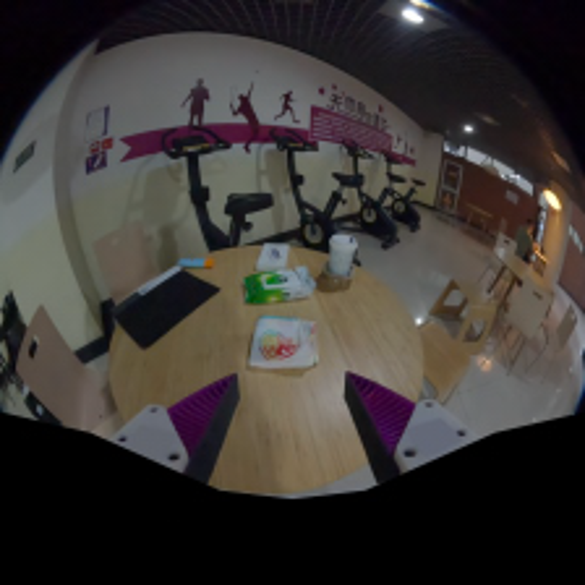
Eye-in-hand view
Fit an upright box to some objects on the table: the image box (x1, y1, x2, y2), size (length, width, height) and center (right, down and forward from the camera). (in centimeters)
- folded white cloth: [248, 316, 319, 368]; [14.9, 12.9, 3.3]; [-2.0, 11.9, 52.9] cm

